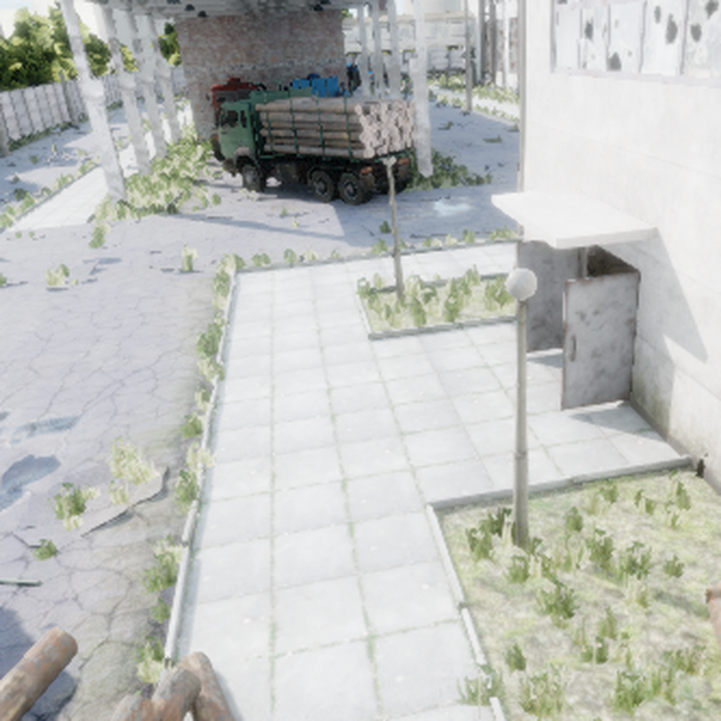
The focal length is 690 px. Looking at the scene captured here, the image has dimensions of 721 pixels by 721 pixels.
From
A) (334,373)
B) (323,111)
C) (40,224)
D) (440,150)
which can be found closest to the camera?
(334,373)

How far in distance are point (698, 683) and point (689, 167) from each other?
6007 mm

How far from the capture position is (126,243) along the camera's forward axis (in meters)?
24.3

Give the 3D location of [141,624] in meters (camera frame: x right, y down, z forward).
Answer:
(-2.37, 2.92, 7.87)

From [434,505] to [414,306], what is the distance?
7192mm

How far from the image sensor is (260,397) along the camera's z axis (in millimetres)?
12694

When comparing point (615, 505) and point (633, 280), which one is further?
point (633, 280)

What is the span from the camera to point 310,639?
734cm

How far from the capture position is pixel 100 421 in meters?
12.5

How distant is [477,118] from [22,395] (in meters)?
44.9

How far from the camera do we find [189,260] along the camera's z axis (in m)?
20.5

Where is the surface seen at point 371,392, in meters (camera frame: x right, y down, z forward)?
(0.25, 0.58, 12.39)

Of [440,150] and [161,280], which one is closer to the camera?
[161,280]

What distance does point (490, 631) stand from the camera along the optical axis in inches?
280

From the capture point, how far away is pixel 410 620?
24.3 feet

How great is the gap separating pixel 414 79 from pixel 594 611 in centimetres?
2622

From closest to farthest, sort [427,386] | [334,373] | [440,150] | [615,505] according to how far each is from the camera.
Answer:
[615,505]
[427,386]
[334,373]
[440,150]

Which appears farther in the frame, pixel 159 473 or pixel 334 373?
pixel 334 373

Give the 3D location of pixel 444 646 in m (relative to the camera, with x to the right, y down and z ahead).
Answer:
(0.89, 2.94, 7.01)

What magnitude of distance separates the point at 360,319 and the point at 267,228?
10.1 meters

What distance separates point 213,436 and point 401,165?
60.9 feet

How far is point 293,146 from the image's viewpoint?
1087 inches

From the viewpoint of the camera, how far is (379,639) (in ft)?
23.7
